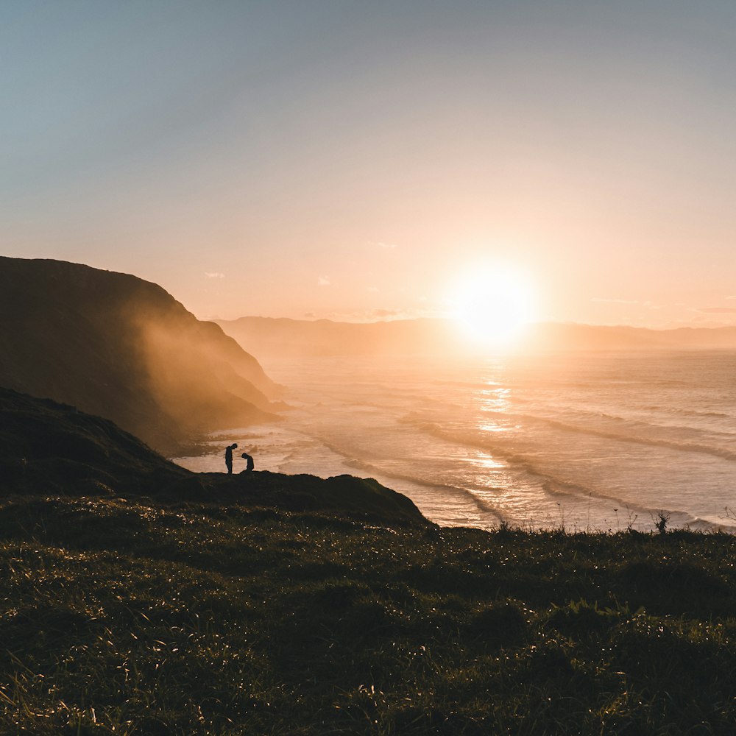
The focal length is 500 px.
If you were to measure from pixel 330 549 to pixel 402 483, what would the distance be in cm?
2800

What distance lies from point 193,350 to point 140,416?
74.7ft

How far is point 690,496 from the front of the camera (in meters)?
33.5

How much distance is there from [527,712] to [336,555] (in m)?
5.97

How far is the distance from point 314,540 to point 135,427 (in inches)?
1802

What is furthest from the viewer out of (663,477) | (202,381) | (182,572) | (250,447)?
(202,381)

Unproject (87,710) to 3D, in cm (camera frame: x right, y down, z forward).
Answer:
(-260, 318, 469)

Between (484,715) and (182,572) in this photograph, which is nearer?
(484,715)

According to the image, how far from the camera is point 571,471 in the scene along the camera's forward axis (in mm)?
41094

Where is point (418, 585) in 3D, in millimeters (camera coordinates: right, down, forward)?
(890, 3841, 8914)

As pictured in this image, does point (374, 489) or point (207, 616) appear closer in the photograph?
point (207, 616)

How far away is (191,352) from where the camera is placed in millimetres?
74188

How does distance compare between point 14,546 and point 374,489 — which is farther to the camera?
point 374,489

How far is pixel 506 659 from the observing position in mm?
5926

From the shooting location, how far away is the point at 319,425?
64500 millimetres

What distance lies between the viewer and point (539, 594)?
856 centimetres

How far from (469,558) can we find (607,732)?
18.3 feet

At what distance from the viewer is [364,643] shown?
6.64 meters

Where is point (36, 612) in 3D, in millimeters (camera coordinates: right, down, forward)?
(-4309, 3180, 6559)

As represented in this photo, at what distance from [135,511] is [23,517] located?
2390 millimetres

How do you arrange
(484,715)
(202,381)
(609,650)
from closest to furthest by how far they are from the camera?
(484,715), (609,650), (202,381)

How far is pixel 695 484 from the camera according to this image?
3625 centimetres

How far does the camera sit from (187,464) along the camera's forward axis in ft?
140
